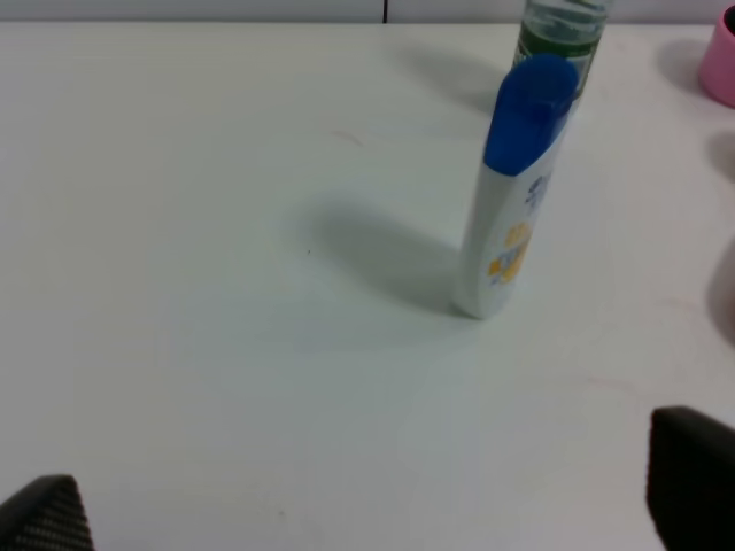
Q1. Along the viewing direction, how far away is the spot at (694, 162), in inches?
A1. 22.0 in

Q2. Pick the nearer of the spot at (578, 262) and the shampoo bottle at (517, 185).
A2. The shampoo bottle at (517, 185)

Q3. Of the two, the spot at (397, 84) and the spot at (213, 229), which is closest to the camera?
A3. The spot at (213, 229)

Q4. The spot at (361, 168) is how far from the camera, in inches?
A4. 20.9 in

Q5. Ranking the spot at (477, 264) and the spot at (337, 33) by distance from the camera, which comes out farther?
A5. The spot at (337, 33)

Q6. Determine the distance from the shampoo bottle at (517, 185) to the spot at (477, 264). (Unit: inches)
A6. 2.6 in

